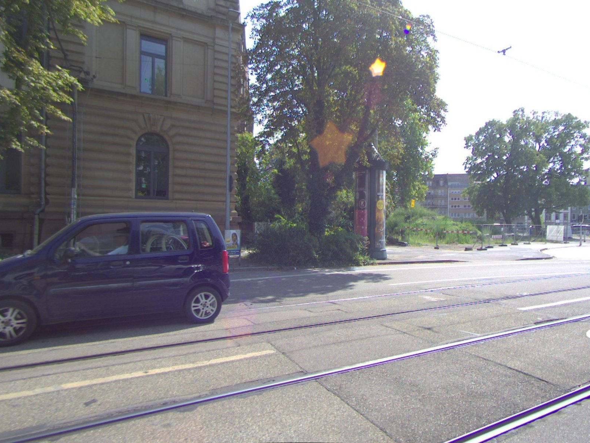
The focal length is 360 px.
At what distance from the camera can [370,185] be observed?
1645 cm

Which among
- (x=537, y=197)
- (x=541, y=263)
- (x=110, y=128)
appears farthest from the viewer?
(x=537, y=197)

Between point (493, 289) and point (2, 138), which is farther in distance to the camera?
point (2, 138)

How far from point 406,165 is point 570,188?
134 ft

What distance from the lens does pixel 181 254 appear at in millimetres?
5373

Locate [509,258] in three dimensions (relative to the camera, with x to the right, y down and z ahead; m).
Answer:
(10.08, 1.66, 16.84)

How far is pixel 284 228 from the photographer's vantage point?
14093 mm

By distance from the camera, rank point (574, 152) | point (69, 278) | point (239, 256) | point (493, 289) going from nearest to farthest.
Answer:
1. point (69, 278)
2. point (239, 256)
3. point (493, 289)
4. point (574, 152)

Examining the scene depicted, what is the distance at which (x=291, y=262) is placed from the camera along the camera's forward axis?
1350 cm

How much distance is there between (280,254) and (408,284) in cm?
584

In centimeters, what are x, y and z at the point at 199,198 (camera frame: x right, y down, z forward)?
(-475, -110, 1823)

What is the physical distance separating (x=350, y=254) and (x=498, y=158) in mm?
52963

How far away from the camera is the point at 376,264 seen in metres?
13.4

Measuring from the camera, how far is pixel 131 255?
16.7 feet

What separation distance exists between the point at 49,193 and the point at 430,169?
112 feet

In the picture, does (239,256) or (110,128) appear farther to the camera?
(110,128)

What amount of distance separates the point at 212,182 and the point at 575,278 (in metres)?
15.2

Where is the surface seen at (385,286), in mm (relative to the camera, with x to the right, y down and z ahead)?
(2101, 1449, 8359)

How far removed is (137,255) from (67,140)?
13347mm

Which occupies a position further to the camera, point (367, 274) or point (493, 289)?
point (367, 274)

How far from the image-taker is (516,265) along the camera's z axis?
43.4ft

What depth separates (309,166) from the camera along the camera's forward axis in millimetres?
15158

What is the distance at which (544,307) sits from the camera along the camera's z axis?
21.0 ft
